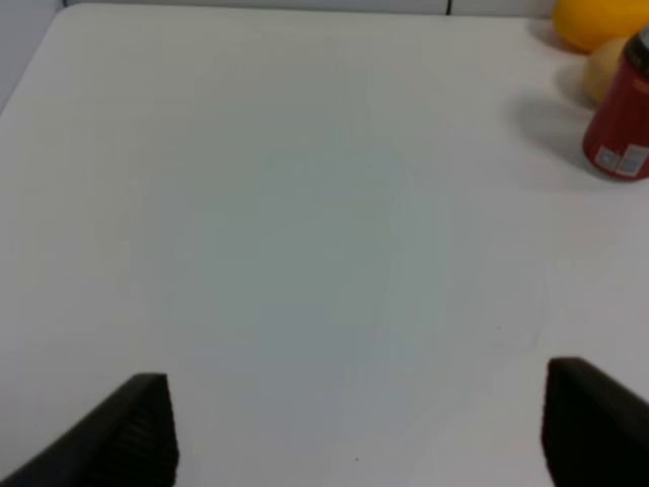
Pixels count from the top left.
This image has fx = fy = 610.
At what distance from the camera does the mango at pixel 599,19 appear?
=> I'd estimate 57.2 cm.
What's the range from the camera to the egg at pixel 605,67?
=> I'd say 52.5 cm.
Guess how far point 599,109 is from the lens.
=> Approximately 48.4 cm.
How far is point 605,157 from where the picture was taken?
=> The camera is 48.6 cm from point 605,157.
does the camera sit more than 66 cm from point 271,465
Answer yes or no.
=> No.
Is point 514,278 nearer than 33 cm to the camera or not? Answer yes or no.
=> No.
